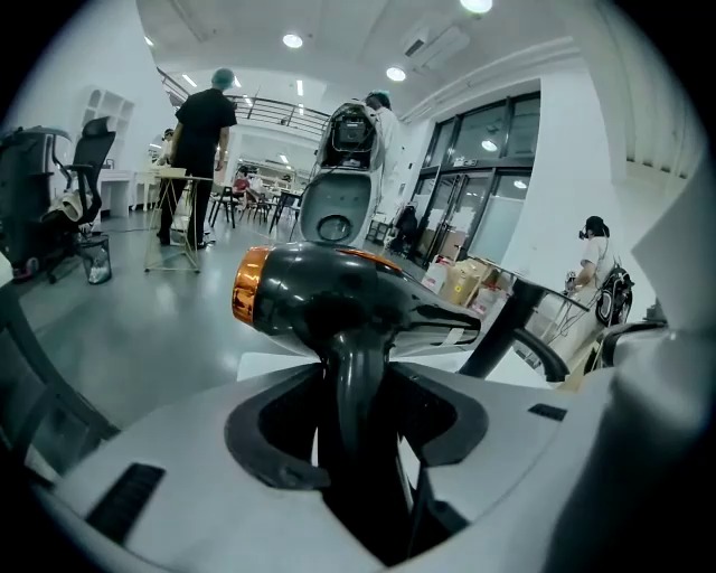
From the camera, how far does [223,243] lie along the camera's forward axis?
1.571m

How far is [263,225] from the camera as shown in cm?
291.7

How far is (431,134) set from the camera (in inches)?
160.08

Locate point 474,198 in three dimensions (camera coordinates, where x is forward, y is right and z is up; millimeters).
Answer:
(2843, 2472, 1689)

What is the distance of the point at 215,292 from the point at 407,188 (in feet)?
17.743

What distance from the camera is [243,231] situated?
2.210 m

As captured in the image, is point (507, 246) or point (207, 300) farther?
point (507, 246)

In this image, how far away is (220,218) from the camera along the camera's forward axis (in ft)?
8.159

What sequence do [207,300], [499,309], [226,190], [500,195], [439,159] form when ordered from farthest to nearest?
1. [439,159]
2. [500,195]
3. [226,190]
4. [499,309]
5. [207,300]

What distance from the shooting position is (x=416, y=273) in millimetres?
3201

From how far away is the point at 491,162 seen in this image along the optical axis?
234.9 cm

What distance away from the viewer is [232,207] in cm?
199.0

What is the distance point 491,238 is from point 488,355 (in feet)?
11.199

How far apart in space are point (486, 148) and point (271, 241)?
15.730 feet

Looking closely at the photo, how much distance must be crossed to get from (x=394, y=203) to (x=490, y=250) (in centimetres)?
351.5

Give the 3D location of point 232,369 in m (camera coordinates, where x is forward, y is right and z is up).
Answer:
(0.529, -0.490, -0.358)

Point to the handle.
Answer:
[356, 382]

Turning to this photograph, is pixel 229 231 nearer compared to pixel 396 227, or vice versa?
pixel 229 231
